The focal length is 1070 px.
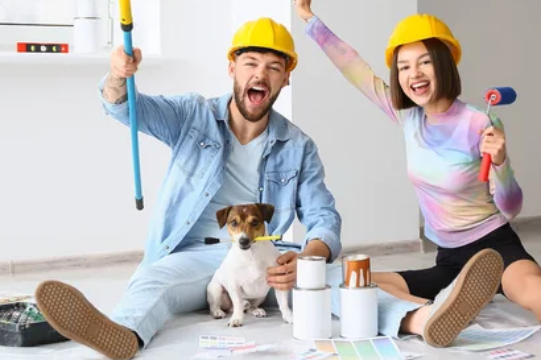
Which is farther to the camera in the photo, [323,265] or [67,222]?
[67,222]

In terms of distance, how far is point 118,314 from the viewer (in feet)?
9.27

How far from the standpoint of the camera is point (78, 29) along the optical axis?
476cm

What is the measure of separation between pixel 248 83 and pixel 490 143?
744mm

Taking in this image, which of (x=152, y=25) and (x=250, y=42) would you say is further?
(x=152, y=25)

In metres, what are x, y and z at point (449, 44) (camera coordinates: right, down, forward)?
(0.54, -0.41, 3.22)

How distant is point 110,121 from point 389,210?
53.2 inches

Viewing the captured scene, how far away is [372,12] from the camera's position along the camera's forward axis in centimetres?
488

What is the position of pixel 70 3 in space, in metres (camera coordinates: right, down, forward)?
(-0.93, -0.82, 4.96)

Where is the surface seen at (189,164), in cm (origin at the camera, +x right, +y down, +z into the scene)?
(-25, -5, 326)

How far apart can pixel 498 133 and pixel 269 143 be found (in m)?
0.73

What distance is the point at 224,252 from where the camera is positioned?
10.6 ft

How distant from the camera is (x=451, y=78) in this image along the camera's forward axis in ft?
10.4

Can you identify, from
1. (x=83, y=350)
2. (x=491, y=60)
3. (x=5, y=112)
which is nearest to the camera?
(x=83, y=350)

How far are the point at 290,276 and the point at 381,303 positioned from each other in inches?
10.4

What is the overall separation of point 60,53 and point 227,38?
2.72 feet

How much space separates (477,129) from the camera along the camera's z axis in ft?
10.3

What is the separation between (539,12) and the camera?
20.1 ft

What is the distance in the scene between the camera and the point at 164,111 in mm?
3285

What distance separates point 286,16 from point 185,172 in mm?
1615

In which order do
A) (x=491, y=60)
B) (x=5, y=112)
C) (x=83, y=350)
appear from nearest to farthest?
(x=83, y=350) < (x=5, y=112) < (x=491, y=60)

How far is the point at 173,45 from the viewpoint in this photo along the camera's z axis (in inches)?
192
